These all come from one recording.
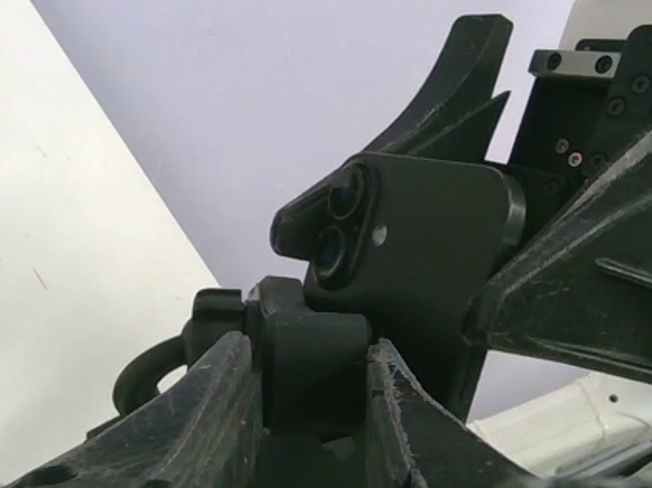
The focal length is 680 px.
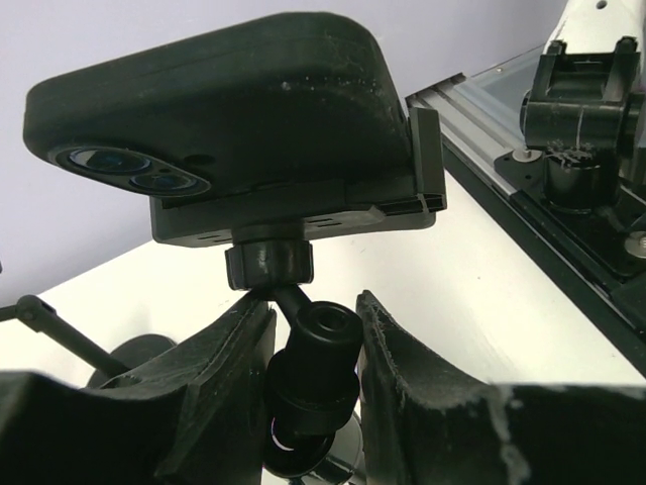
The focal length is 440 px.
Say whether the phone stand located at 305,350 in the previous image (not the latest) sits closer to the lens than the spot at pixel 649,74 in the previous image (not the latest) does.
Yes.
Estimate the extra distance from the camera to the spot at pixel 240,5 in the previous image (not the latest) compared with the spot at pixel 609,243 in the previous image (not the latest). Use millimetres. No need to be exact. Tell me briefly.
Roughly 591 millimeters farther from the camera.
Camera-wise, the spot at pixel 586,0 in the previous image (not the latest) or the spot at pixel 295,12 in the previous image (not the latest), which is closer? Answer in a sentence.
The spot at pixel 586,0 in the previous image (not the latest) is nearer.
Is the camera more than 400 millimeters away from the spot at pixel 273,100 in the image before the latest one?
Yes.
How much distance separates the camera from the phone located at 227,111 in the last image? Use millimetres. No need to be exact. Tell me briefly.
Estimated at 75 millimeters.
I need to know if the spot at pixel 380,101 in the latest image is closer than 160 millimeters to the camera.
Yes.
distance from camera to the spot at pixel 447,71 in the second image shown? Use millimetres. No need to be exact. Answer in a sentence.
That's 640 millimeters.
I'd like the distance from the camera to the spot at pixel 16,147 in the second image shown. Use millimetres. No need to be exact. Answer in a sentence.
It's about 549 millimeters away.
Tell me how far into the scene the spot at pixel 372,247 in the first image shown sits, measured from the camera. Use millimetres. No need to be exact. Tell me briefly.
Looks like 180 millimeters.
